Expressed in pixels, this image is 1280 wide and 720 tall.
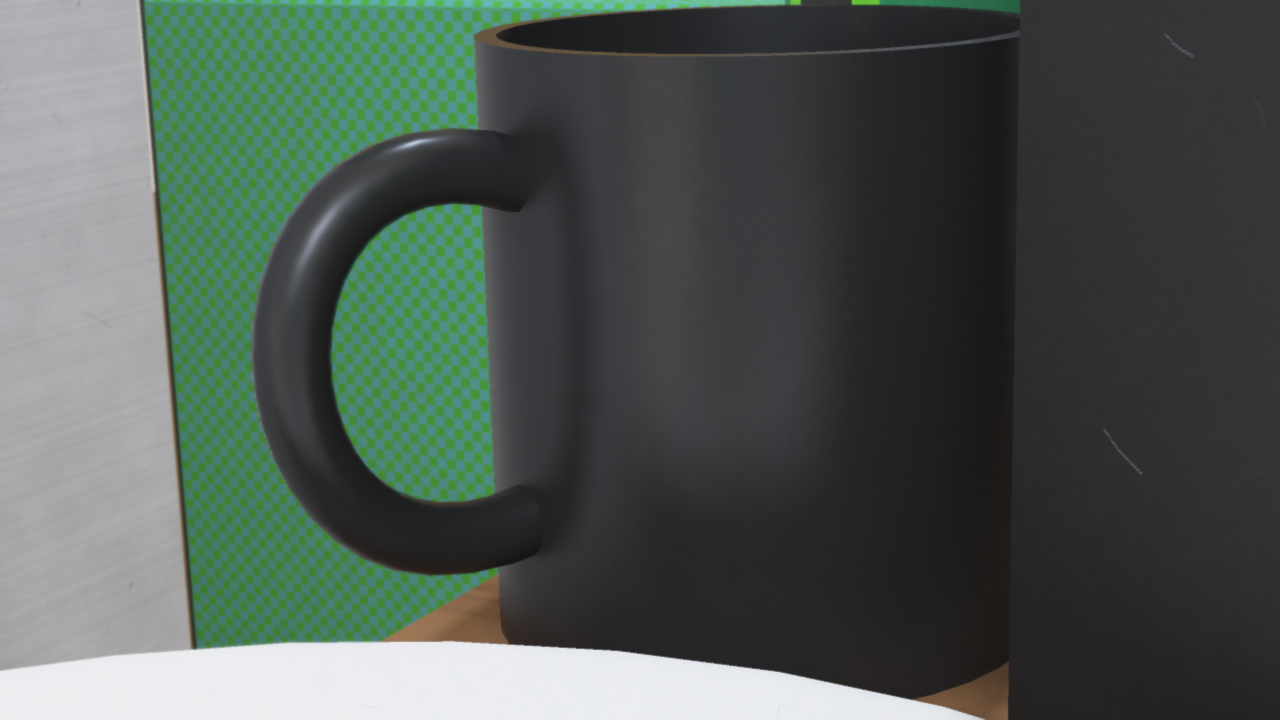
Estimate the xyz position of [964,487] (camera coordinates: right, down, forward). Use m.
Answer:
(0.042, 0.017, 0.273)

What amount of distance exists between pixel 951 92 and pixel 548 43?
74 mm

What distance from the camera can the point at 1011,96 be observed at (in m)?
0.267

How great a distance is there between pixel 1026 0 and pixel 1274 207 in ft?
0.132

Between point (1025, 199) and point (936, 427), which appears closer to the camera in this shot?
point (1025, 199)

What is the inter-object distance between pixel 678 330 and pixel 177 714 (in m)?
0.077

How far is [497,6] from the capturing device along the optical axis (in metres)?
1.460

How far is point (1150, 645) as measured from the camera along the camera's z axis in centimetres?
22.5

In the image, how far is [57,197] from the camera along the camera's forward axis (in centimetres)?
69.4

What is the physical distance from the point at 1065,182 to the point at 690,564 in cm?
7.4

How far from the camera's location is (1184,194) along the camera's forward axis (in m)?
0.211

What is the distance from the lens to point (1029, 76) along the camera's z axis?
22.9 cm

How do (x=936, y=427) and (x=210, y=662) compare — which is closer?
(x=210, y=662)

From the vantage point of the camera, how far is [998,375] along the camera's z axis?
274 millimetres

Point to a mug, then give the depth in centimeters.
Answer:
(706, 338), 26.1 centimeters

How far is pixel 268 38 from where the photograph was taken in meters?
1.562

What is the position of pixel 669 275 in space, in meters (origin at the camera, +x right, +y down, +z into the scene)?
(0.004, -0.010, 0.260)

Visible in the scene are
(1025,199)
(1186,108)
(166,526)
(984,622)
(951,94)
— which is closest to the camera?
(1186,108)
